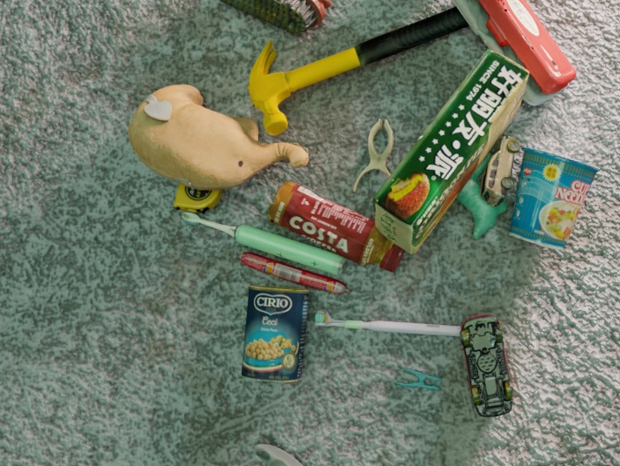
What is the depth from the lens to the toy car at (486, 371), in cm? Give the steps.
Edges: (477, 314), (495, 416)
Real span across the view ≈ 12.5 cm
Span in the image = √((495 − 477)² + (416 − 314)²) = 104 px
Focal length ≈ 800 px
Depth = focal length × real span / span in the image = 800 × 12.5 / 104 = 96.2 cm
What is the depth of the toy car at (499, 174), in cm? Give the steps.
Edges: (509, 135), (494, 205)
Real span across the view ≈ 8.8 cm
Span in the image = √((509 − 494)² + (205 − 135)²) = 72 px
Depth = focal length × real span / span in the image = 800 × 8.8 / 72 = 97.8 cm
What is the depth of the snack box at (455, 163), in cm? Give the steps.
Edges: (515, 62), (386, 237)
Real span across the view ≈ 25.9 cm
Span in the image = √((515 − 386)² + (237 − 62)²) = 217 px
Depth = focal length × real span / span in the image = 800 × 25.9 / 217 = 95.5 cm
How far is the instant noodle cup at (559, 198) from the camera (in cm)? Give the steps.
Edges: (561, 156), (534, 243)
Real span across the view ≈ 11.1 cm
Span in the image = √((561 − 534)² + (243 − 156)²) = 91 px
Depth = focal length × real span / span in the image = 800 × 11.1 / 91 = 97.6 cm
